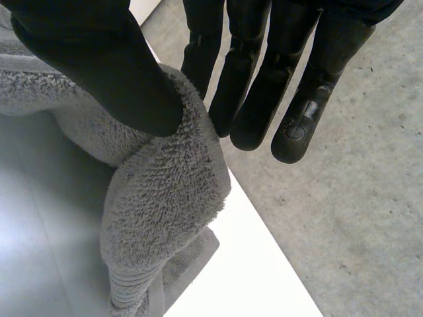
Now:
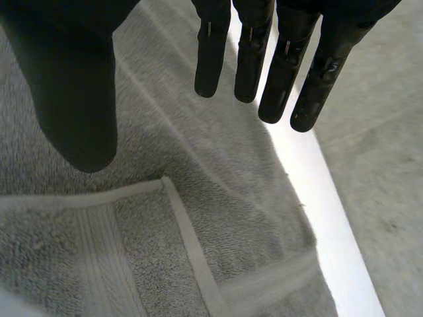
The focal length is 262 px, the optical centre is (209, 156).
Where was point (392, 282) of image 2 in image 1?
[291, 241]
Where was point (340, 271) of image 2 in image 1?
[254, 246]
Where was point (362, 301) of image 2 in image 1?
[275, 263]
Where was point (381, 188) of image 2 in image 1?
[269, 174]
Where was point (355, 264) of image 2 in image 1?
[265, 237]
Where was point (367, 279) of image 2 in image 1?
[275, 246]
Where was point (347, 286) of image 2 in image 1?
[262, 256]
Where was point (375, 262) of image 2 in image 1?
[278, 231]
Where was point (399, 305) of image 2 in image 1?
[299, 256]
